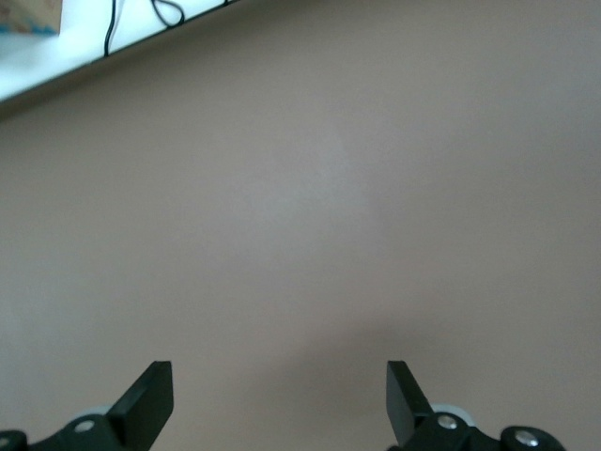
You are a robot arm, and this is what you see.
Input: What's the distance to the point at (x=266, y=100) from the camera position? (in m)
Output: 0.542
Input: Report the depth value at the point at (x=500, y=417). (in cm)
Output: 49.9
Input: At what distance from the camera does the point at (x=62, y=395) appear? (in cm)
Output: 53.0
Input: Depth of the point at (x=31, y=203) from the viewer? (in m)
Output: 0.552
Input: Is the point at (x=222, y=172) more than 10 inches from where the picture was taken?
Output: yes
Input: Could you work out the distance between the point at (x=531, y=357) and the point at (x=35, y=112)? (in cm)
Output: 82.4
